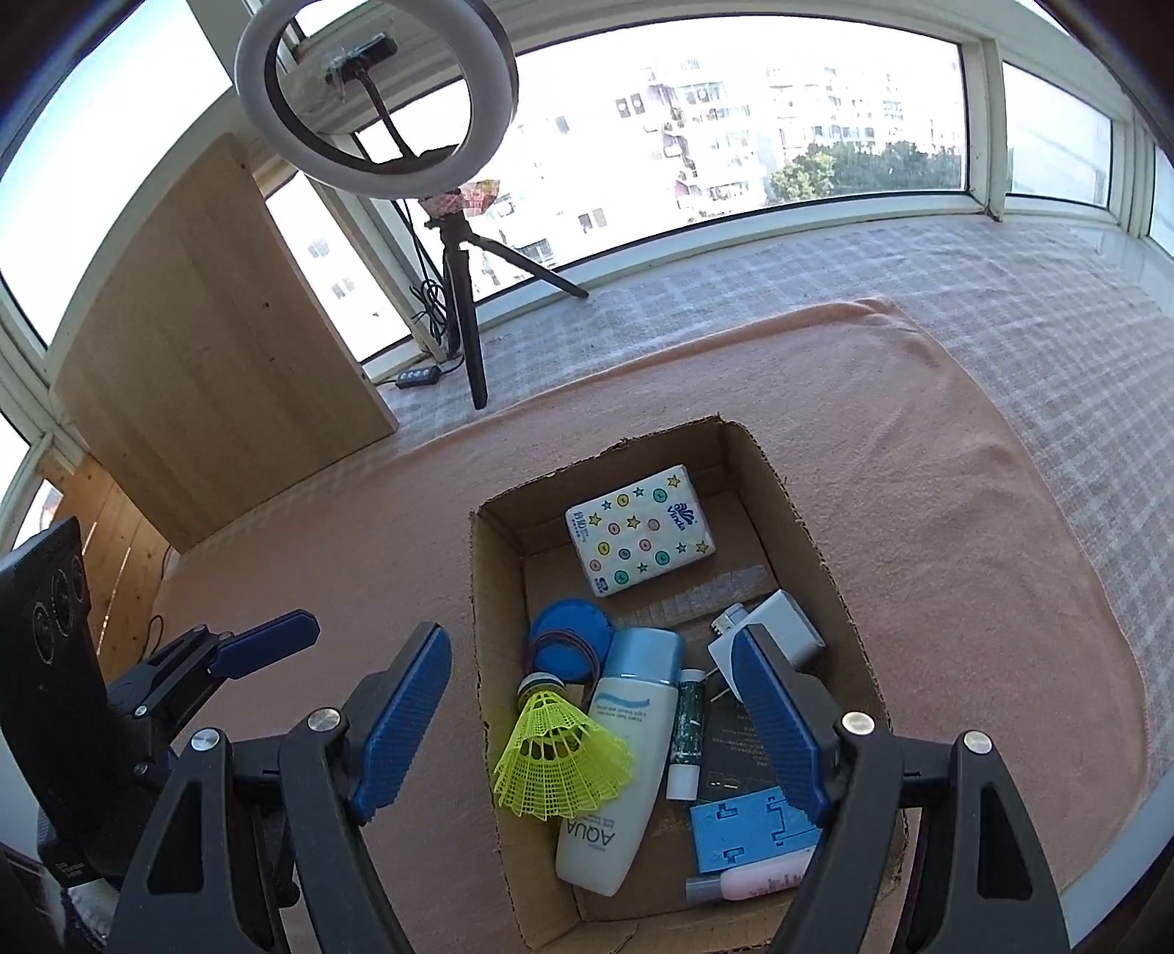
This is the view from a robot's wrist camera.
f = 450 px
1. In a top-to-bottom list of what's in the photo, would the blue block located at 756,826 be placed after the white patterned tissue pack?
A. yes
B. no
A
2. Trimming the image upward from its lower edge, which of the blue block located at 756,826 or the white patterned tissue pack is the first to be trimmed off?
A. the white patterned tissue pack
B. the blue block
B
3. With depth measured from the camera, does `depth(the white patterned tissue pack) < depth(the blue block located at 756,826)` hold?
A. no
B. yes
A
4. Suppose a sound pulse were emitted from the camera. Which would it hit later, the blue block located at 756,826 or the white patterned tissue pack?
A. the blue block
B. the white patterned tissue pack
B
